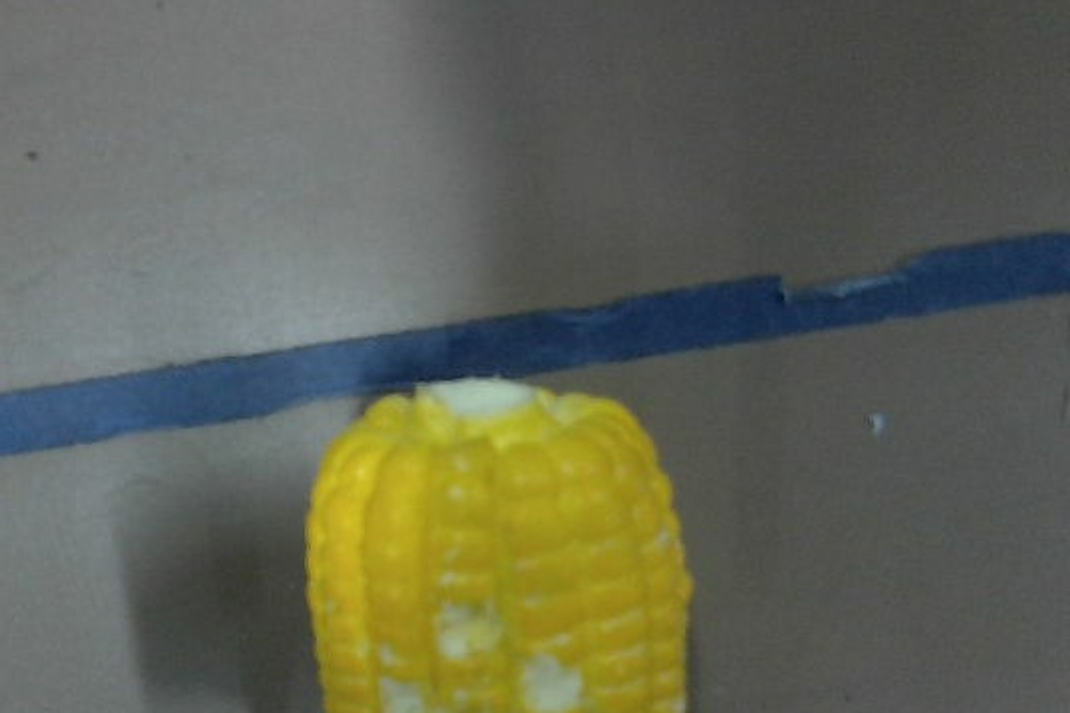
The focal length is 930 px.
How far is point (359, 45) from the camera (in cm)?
13.7
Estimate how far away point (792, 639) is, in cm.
16.0
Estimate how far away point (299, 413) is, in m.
0.149
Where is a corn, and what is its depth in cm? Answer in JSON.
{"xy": [501, 583], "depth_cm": 10.5}
